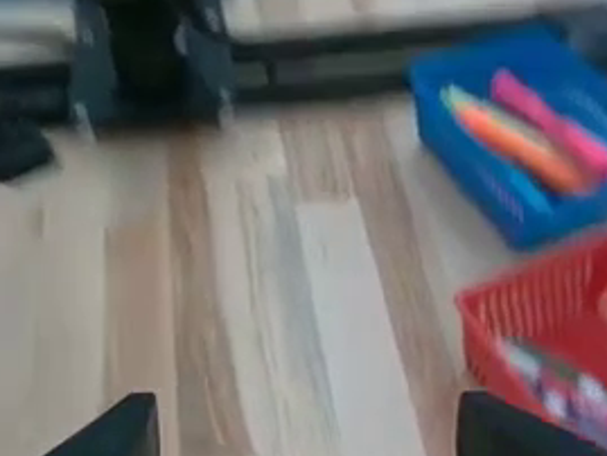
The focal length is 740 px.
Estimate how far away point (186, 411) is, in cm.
41.4
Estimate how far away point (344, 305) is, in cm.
45.3
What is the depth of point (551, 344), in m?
0.428
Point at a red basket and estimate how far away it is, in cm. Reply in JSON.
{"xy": [587, 301], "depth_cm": 43.1}
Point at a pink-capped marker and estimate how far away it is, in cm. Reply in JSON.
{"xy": [517, 98], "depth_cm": 51.6}
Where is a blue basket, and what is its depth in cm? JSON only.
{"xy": [533, 215], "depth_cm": 44.3}
